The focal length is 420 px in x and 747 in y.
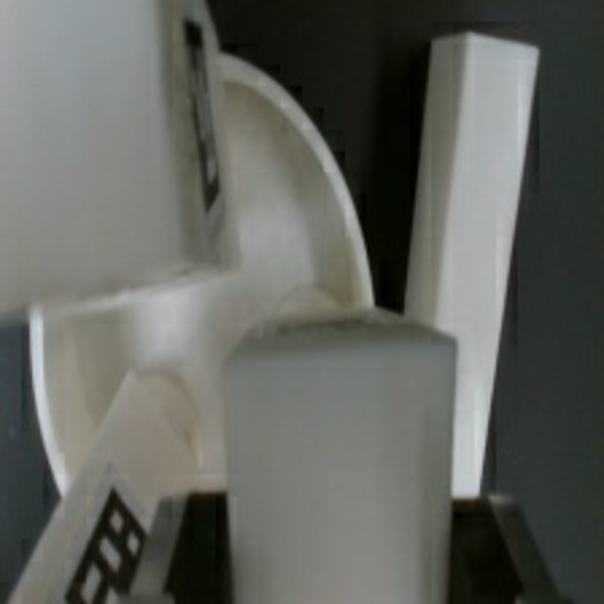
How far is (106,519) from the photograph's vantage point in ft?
0.337

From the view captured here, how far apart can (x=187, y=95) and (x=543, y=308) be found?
142 millimetres

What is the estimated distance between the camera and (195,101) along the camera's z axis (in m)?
0.079

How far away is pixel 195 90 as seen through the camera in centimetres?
7.9

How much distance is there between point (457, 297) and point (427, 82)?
0.145 ft

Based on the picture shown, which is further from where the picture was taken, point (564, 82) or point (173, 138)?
point (564, 82)

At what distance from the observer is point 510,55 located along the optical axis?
0.379ft

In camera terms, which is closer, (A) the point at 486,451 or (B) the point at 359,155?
(B) the point at 359,155

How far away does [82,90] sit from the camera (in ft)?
0.186

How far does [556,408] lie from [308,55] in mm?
123

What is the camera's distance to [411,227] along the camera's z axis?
15.3 cm

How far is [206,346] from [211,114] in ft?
0.209

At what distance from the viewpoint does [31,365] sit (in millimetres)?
154

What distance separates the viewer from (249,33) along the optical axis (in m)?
0.140

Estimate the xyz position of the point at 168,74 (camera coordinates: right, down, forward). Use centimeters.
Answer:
(-2.0, -1.8, 6.1)

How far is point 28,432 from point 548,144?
0.648 feet

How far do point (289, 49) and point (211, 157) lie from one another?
60 mm

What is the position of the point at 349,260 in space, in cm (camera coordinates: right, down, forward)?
(1.3, -0.6, 13.3)

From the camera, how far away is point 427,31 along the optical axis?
14.3 cm

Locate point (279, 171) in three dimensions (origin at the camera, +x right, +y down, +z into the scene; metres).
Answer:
(-0.009, -0.023, 0.140)

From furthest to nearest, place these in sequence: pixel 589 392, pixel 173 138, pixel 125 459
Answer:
1. pixel 589 392
2. pixel 125 459
3. pixel 173 138

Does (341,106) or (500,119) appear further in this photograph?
(341,106)

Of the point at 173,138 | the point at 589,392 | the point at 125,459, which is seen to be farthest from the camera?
the point at 589,392
